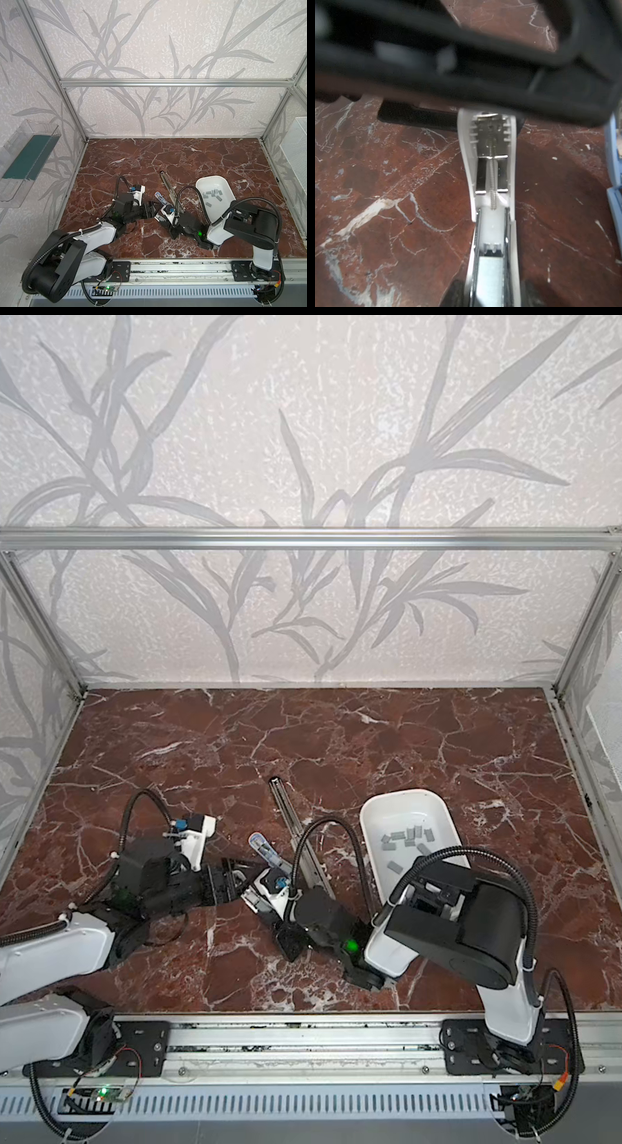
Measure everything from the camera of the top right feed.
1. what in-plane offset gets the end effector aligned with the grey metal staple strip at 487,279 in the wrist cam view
right 0 millimetres / up 9 millimetres
